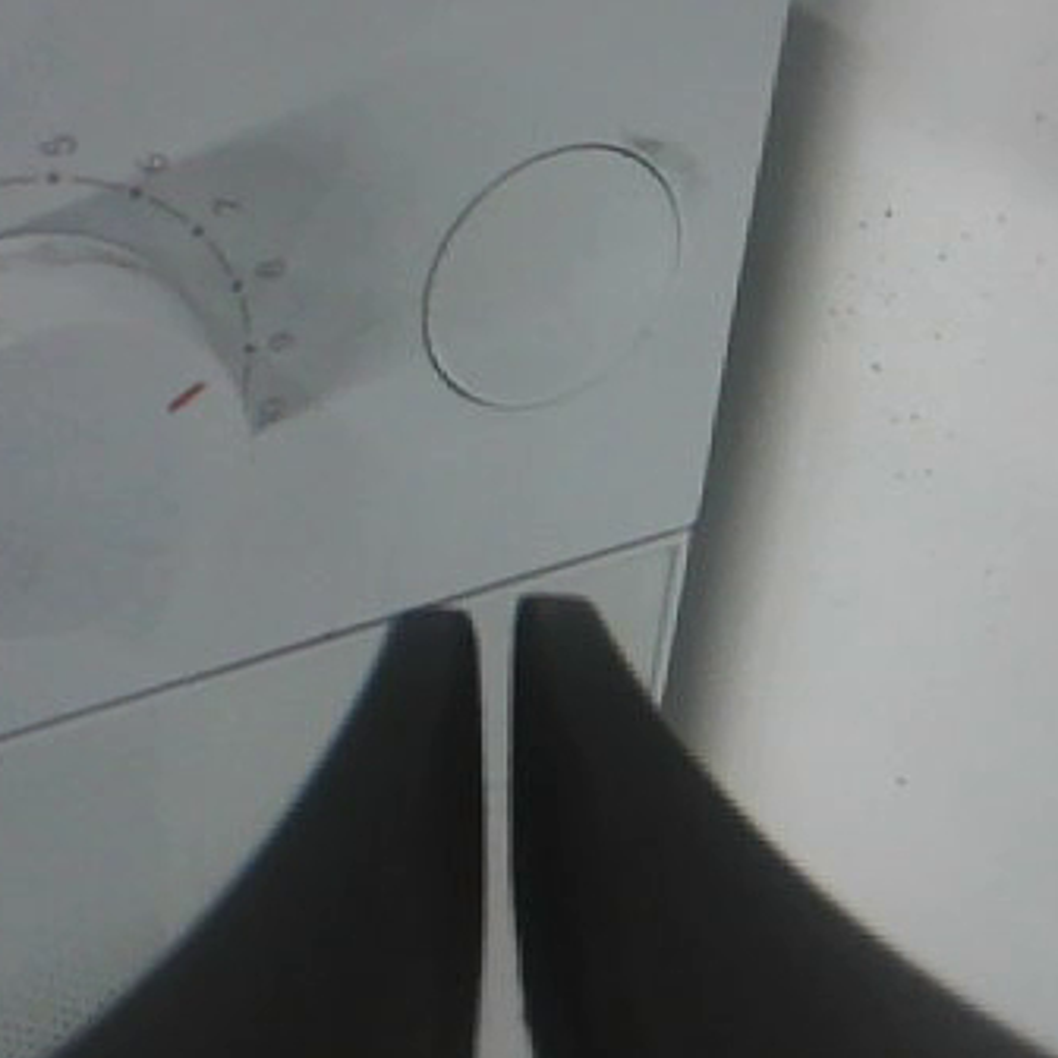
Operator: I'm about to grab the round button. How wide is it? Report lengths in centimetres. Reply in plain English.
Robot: I'd put it at 3.5 cm.
